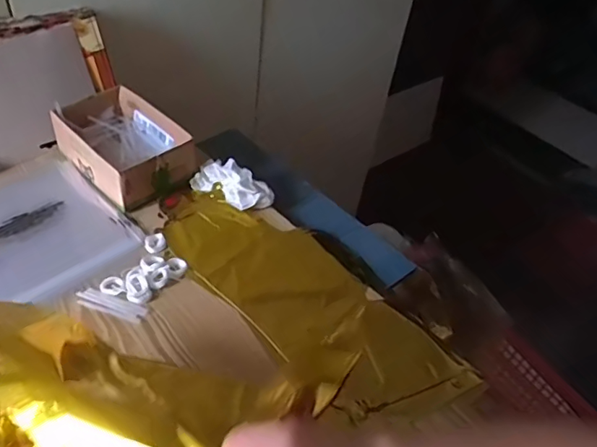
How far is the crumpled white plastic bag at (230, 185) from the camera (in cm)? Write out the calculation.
Edge pixels: (200, 168), (274, 200)
Actual size ≈ 11.3 cm
Size in the image = √((274 - 200)² + (200 - 168)²) = 81 px
Focal length ≈ 520 px
Depth = focal length × actual size / size in the image = 520 × 11.3 / 81 = 72.5 cm
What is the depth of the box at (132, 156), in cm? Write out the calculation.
Edge pixels: (55, 103), (155, 197)
Actual size ≈ 19.6 cm
Size in the image = √((155 - 55)² + (197 - 103)²) = 137 px
Depth = focal length × actual size / size in the image = 520 × 19.6 / 137 = 74.4 cm
